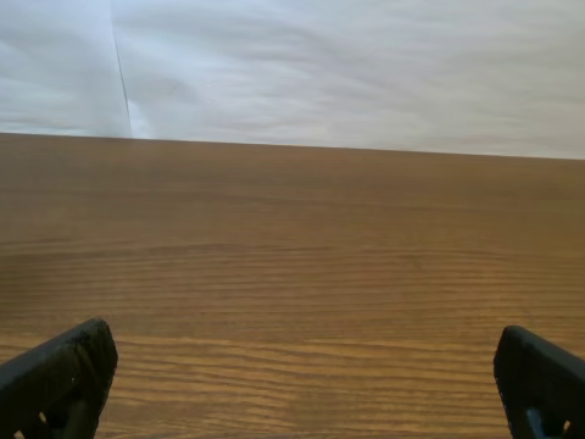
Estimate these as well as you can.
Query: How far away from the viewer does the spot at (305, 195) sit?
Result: 19.5in
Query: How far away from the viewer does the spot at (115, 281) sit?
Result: 14.0in
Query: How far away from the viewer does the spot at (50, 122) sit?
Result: 24.0in
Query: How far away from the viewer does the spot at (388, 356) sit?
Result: 11.8in
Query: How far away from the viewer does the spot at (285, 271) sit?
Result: 14.8in
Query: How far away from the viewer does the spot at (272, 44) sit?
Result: 21.3in
